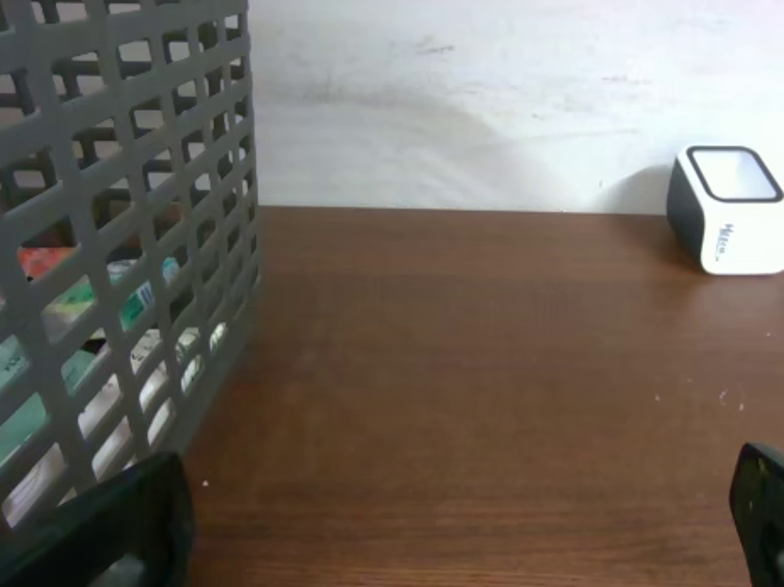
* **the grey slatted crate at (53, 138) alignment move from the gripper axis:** Left 13.5 centimeters; up 3.6 centimeters.
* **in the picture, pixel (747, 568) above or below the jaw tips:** Below.
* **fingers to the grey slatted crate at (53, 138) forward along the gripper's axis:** 11.1 centimeters.
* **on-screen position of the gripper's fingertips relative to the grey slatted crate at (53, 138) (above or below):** Below.
